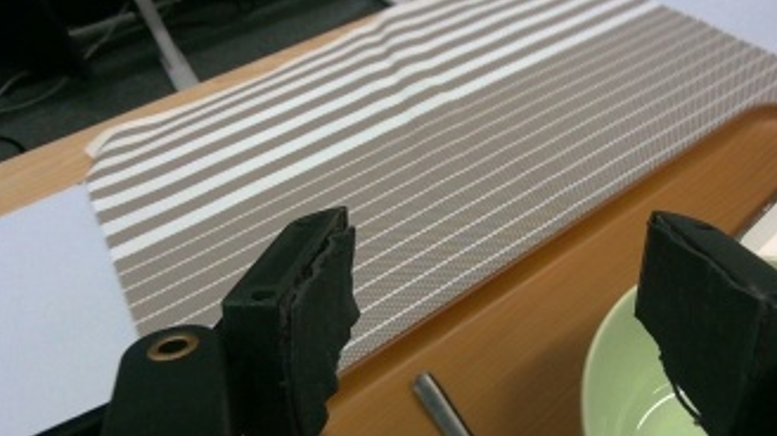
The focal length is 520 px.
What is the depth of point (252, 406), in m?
0.07
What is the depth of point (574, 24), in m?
0.42
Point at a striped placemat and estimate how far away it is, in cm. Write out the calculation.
Position in the image: (477, 117)
Edge pixels: (125, 292), (726, 33)
Size in the image = √((726 - 125)² + (292 - 33)²) = 654 px
Physical size ≈ 45.3 cm
Distance from the camera = focal length · physical size / size in the image = 520 · 45.3 / 654 = 36.0 cm
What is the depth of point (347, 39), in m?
0.44
